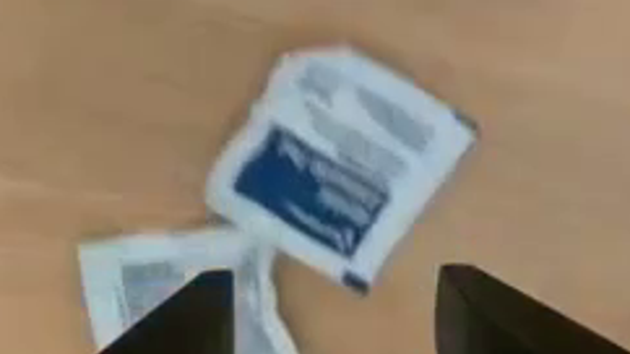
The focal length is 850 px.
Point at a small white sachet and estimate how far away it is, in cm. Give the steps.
Pixel: (347, 147)
Endpoints: (283, 251), (393, 74)
Size in the image = sqrt((393 - 283)^2 + (251 - 74)^2) = 208 px
True size ≈ 4.9 cm
Depth = focal length * true size / size in the image = 850 * 4.9 / 208 = 20.0 cm
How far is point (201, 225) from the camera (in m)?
0.201
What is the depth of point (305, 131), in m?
0.194
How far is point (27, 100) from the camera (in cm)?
18.9
